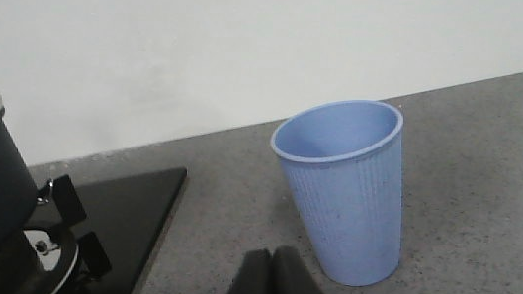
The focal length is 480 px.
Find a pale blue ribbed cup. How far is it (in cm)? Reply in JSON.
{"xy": [346, 220], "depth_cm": 28.8}
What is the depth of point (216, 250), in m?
0.40
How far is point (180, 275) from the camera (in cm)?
37.8
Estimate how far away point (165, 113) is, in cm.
60.8
